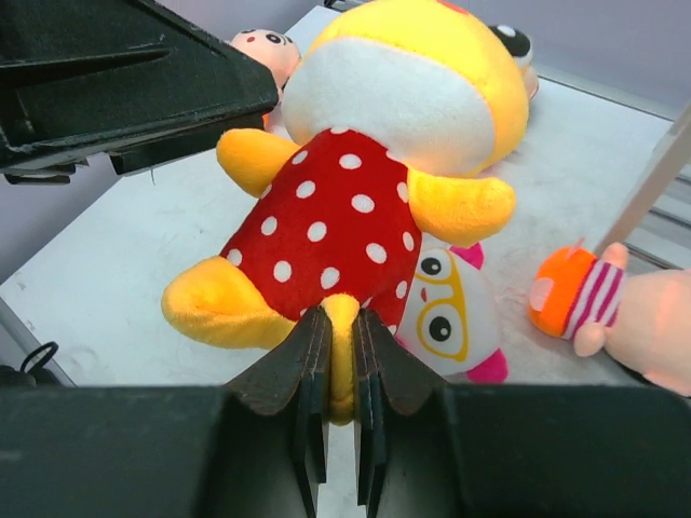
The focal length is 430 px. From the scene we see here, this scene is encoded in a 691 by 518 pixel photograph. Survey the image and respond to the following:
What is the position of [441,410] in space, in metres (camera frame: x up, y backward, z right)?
(-0.012, -0.032, 0.007)

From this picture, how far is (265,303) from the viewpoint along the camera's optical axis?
0.484 ft

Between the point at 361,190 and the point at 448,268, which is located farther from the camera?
the point at 448,268

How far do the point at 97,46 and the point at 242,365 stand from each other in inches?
15.37

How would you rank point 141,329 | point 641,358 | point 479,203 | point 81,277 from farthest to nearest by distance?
point 81,277 > point 141,329 > point 641,358 > point 479,203

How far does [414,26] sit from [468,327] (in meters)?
0.28

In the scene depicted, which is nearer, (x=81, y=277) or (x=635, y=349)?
(x=635, y=349)

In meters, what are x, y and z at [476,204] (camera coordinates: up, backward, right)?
(0.018, -0.146, 0.046)

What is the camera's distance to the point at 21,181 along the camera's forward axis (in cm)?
14.9

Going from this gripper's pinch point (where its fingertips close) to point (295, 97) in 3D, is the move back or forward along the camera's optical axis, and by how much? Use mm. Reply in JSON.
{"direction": "forward", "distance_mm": 25}

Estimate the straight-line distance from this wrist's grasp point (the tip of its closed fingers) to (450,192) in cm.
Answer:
5.9

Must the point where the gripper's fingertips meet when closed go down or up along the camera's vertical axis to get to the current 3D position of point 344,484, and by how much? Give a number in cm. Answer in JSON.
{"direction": "down", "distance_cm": 19.3}

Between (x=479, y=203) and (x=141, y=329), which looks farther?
(x=141, y=329)

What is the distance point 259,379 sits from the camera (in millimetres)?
81

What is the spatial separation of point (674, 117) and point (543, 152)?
6.91 inches

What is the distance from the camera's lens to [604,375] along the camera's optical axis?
40.5 cm

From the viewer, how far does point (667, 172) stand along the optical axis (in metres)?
0.34

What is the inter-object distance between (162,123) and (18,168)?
0.04 m

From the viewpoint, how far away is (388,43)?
156 mm

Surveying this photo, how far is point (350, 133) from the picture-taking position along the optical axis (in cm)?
16.4

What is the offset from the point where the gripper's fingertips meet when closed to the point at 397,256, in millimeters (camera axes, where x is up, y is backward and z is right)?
(19, -2, 22)

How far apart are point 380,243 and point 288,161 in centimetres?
5.4

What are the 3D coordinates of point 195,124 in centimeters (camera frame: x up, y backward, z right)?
(4.3, -13.7, -4.8)

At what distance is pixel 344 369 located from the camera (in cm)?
11.6

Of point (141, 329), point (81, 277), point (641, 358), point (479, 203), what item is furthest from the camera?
point (81, 277)

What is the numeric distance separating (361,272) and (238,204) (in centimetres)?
46.9

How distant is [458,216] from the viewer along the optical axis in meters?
0.15
